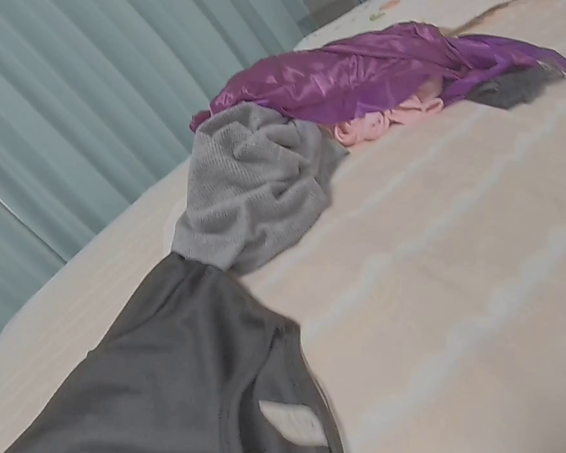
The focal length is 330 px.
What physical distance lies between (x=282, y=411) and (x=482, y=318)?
11.4 cm

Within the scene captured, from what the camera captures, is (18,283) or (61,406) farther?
(18,283)

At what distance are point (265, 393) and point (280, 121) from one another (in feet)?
0.949

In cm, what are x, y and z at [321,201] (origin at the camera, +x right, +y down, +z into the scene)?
(3.6, -2.4, 31.9)

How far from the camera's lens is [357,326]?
0.621 feet

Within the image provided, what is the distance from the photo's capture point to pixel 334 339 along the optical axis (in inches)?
7.48

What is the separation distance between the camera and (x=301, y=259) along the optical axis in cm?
27.3

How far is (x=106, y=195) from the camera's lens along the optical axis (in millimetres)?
1421

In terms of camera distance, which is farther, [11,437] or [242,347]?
[11,437]

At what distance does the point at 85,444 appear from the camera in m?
0.205

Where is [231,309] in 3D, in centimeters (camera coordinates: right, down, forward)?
(-3.9, 6.3, 24.8)

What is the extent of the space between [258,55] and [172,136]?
53.2 cm

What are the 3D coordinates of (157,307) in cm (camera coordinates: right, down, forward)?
(-11.5, 7.2, 28.6)

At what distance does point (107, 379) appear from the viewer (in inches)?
9.89

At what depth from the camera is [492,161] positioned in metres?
0.251

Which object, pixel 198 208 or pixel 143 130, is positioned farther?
pixel 143 130

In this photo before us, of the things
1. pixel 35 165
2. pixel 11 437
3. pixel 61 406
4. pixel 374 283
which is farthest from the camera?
pixel 35 165

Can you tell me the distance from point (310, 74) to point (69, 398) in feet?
1.490

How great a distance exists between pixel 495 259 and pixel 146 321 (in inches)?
10.88

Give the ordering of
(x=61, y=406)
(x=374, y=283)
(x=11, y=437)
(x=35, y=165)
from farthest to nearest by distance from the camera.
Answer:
(x=35, y=165), (x=11, y=437), (x=61, y=406), (x=374, y=283)

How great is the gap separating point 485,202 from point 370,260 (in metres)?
0.090

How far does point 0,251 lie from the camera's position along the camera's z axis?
1.309m

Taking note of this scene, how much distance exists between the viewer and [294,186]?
0.999 ft
